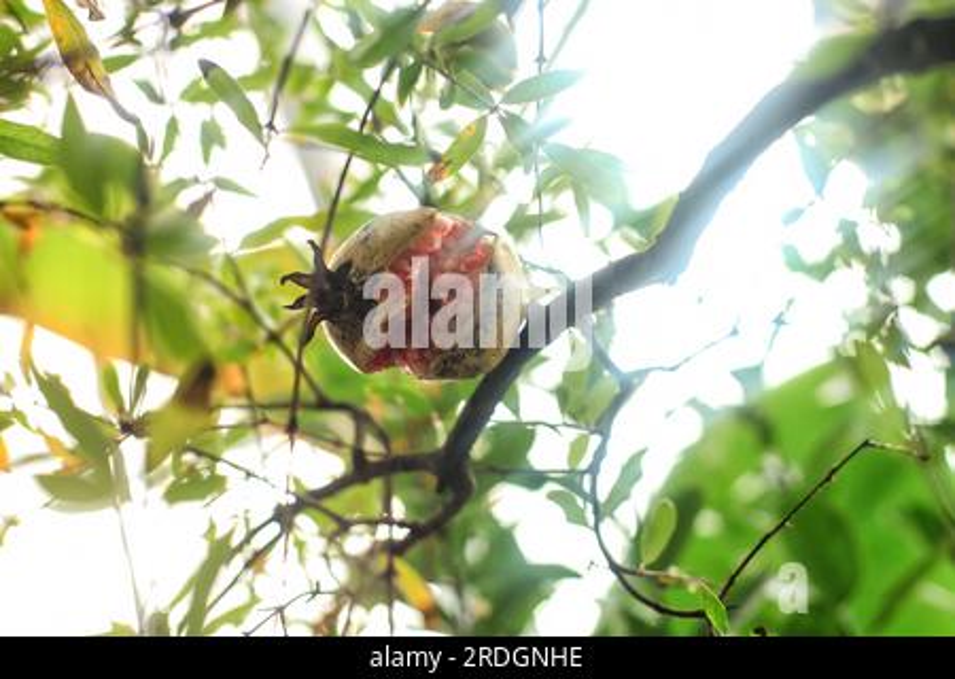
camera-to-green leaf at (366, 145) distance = 0.613 m
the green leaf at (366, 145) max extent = 0.050 m
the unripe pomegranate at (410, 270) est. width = 0.067 m
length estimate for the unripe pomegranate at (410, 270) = 0.095 m
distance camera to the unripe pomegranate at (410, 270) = 0.645 m
